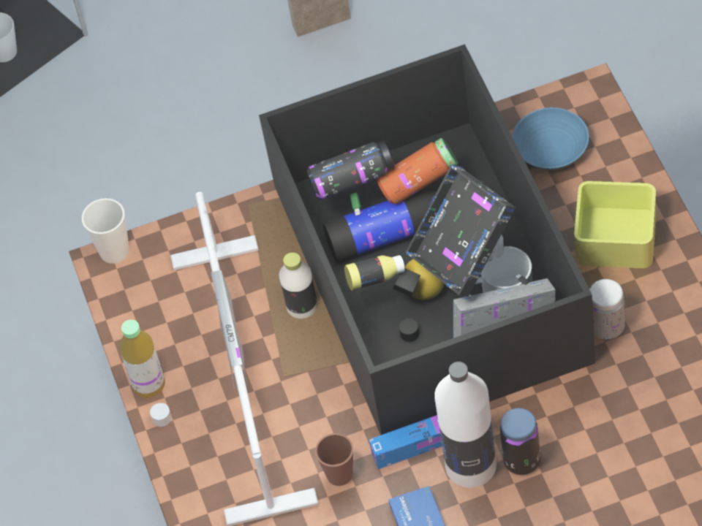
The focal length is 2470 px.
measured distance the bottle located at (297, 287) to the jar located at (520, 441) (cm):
52
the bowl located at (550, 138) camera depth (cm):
464
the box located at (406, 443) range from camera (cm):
425
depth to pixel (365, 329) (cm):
444
